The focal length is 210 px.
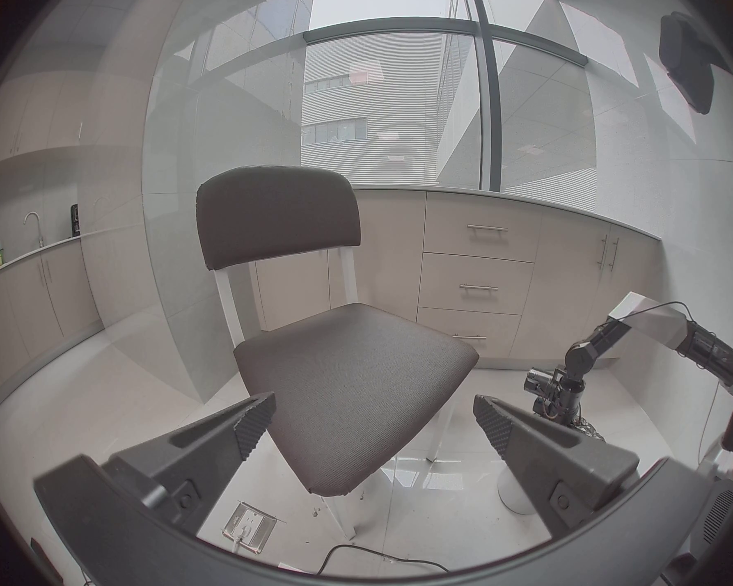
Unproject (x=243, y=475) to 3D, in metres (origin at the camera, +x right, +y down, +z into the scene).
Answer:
(-0.384, 0.559, 0.469)

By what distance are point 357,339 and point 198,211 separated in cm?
39.7

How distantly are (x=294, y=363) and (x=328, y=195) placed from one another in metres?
0.388

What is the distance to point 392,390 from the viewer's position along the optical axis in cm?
29.3

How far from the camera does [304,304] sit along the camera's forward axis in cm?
95.2

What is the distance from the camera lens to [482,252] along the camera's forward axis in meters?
0.722

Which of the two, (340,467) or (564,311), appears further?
(564,311)

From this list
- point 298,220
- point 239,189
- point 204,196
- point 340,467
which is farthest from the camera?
point 298,220

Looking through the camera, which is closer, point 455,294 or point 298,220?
point 298,220

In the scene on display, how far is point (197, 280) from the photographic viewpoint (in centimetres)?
66.2

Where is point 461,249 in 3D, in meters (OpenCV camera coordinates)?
(0.349, -0.161, 0.738)

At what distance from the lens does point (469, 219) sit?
69.2 centimetres

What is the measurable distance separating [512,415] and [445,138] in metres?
1.376

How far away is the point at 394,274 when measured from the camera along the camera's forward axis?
828 millimetres

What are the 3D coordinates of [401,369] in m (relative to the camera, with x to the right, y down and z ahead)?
(0.056, 0.126, 0.335)

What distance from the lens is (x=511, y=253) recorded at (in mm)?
696

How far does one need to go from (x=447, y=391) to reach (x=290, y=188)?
49.2 cm

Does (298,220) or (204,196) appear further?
(298,220)

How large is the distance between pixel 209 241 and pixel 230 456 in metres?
0.396

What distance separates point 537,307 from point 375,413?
2.822ft

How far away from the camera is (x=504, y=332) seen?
80.9 cm

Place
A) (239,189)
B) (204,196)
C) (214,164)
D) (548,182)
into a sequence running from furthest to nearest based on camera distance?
(548,182), (214,164), (239,189), (204,196)

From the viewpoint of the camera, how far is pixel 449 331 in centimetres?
86.7
